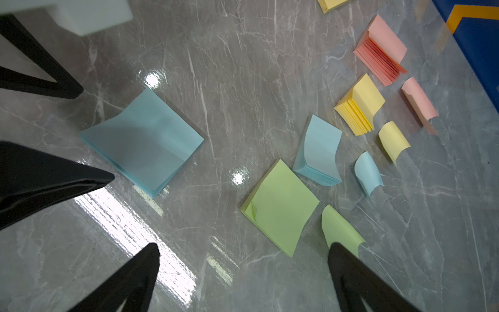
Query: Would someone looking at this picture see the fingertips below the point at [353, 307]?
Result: no
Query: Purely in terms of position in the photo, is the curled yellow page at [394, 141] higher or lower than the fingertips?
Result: higher
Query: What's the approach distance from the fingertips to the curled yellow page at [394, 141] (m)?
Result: 0.195
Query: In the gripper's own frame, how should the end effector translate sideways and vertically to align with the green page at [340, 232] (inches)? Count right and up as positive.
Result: [5.2, -4.4]
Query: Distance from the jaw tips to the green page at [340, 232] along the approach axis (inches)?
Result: 4.2
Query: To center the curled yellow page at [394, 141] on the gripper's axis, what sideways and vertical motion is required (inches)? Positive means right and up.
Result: [9.3, -0.8]
